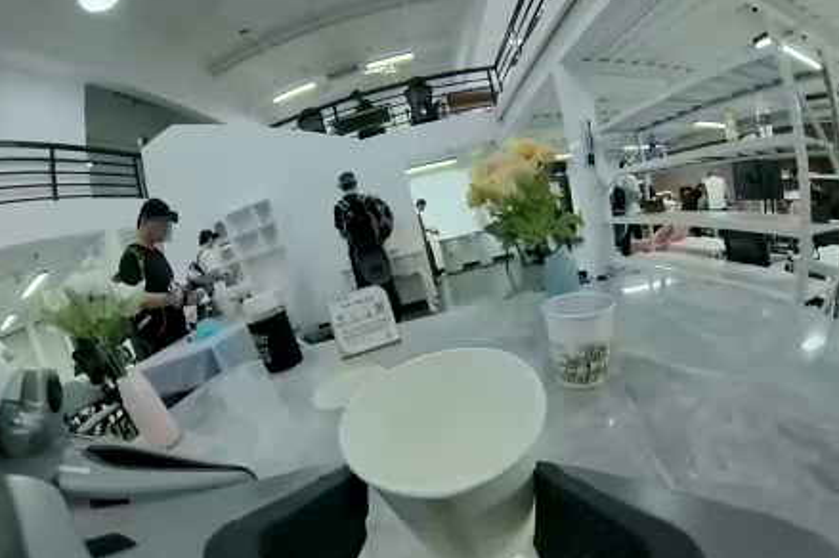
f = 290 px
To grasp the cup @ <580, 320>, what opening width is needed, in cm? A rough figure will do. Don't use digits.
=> Six centimetres
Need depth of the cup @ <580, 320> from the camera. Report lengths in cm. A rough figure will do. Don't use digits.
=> Twenty-five centimetres
